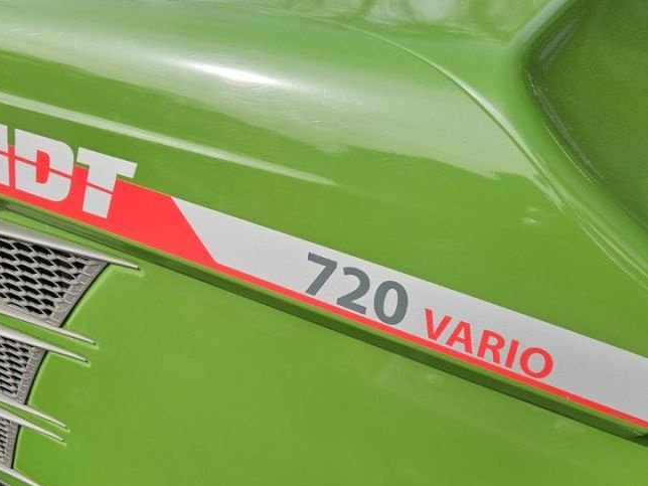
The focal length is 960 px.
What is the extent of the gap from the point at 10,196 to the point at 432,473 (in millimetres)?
597

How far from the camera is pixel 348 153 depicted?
94cm

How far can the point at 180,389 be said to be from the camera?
112 cm

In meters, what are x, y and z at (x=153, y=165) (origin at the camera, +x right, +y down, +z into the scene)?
(-0.18, -0.08, 1.03)

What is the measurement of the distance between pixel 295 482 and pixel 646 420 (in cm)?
40

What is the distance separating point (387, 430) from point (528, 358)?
0.60 ft

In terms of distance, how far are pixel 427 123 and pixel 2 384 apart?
29.9 inches

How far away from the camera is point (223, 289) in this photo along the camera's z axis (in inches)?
41.4

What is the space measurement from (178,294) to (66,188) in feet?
0.59

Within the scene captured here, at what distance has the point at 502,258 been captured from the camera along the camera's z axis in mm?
903

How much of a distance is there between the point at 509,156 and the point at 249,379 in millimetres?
392

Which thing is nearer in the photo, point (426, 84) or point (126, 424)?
point (426, 84)

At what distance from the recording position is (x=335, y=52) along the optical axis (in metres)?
0.99

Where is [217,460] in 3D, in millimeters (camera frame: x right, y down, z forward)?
(-128, 262, 1136)

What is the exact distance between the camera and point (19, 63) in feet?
3.60

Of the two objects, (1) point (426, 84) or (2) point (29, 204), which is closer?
(1) point (426, 84)

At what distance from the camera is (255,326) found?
1.05m

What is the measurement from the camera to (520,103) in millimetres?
902

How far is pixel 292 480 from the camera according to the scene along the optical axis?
3.59 ft

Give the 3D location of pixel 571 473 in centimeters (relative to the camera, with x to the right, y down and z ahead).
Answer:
(24, 23, 95)
